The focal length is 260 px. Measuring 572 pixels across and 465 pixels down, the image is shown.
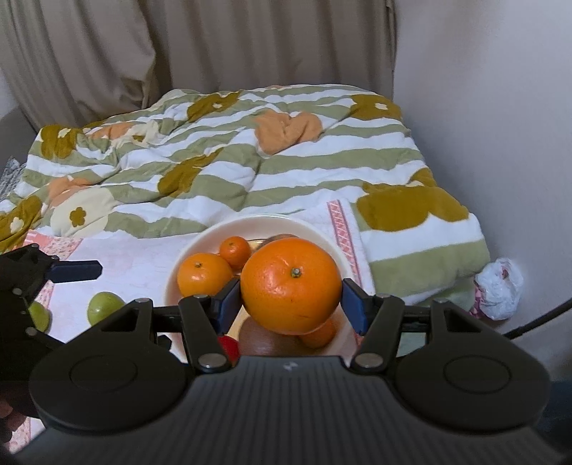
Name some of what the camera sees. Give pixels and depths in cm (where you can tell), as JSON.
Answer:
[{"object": "white plastic bag", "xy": [499, 288], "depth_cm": 50.0}, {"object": "plate", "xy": [200, 247]}]

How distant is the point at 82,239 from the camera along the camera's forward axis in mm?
399

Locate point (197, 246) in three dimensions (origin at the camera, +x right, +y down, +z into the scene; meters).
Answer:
(-0.107, 0.032, 0.301)

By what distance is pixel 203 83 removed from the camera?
1206mm

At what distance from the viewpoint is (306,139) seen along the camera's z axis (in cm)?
80.4

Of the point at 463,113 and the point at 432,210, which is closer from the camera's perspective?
the point at 432,210

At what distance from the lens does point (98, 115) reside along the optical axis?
1098 mm

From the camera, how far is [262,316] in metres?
0.123

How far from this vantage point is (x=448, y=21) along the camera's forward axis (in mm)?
546

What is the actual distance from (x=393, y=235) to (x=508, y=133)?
43.3 cm

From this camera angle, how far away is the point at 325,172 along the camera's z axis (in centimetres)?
69.9

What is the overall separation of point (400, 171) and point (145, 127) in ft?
3.159

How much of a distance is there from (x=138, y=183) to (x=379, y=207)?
0.684 metres

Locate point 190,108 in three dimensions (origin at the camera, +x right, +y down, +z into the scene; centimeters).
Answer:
(-41.5, -46.8, 100.8)

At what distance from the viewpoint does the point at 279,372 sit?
0.053 meters

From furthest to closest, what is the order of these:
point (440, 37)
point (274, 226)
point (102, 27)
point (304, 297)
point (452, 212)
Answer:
1. point (102, 27)
2. point (440, 37)
3. point (452, 212)
4. point (274, 226)
5. point (304, 297)

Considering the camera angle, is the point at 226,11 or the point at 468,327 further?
the point at 226,11

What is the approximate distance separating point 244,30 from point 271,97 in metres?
0.406
